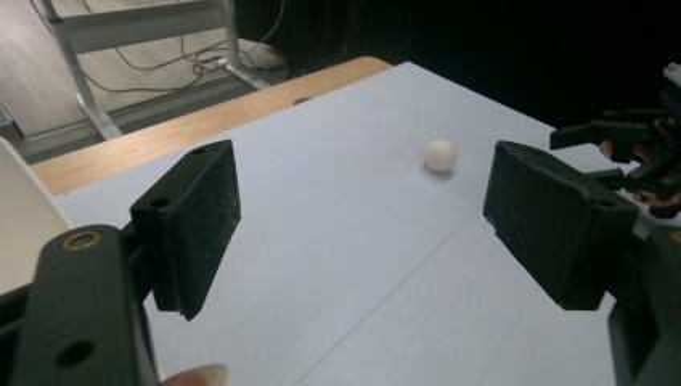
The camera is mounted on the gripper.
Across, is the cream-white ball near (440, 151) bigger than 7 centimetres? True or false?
False
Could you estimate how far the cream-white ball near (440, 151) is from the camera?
Around 41.6 centimetres
